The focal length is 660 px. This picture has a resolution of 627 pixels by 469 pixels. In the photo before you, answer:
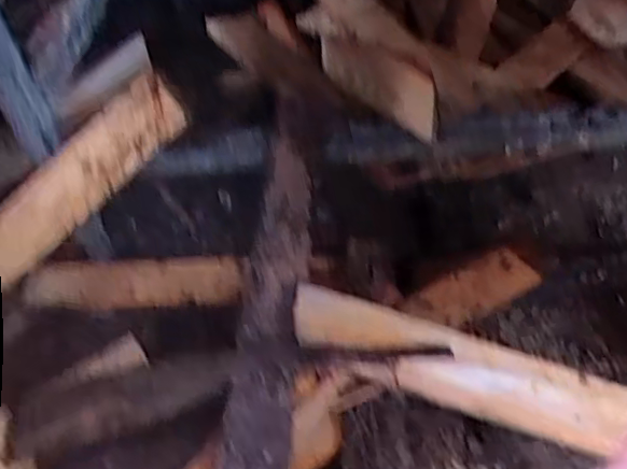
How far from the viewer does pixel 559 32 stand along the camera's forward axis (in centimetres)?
100.0

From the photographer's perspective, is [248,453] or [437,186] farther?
[437,186]

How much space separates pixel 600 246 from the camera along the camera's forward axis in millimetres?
844

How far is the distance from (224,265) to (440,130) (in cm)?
32.1

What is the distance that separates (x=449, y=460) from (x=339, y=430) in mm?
114

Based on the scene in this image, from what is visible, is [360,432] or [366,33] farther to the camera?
[366,33]

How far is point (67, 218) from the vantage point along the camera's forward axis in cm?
70.2

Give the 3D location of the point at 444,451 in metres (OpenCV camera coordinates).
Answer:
(0.133, 0.220, 0.665)

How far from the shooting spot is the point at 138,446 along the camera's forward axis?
2.148 ft

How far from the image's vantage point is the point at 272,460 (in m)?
0.590

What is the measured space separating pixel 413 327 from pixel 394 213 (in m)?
0.257

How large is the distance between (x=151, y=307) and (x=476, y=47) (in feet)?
2.101

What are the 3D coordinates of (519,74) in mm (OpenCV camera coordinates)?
(307, -238, 978)

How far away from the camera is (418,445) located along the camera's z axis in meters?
0.667

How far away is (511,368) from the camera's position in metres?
0.651

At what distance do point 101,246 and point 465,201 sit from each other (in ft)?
1.641

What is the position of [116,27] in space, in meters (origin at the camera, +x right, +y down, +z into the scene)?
(-0.390, -0.411, 1.300)

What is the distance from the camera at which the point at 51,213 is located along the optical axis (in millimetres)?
703

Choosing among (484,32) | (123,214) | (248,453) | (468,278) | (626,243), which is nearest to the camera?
(248,453)

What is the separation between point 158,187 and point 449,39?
50.5 cm

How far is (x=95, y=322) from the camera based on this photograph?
822 millimetres

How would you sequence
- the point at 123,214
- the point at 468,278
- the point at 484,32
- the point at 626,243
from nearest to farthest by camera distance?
the point at 468,278
the point at 626,243
the point at 123,214
the point at 484,32

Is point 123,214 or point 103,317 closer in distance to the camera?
point 103,317
